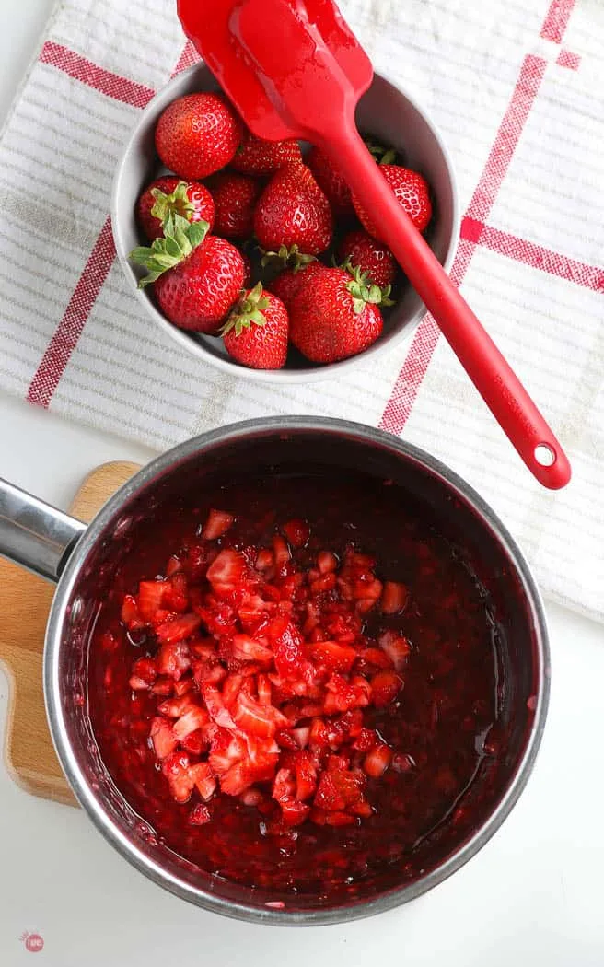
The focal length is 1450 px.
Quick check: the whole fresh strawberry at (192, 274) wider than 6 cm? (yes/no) no
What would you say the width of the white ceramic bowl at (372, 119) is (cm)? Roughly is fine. 13
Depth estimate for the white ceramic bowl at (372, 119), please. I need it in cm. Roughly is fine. 58
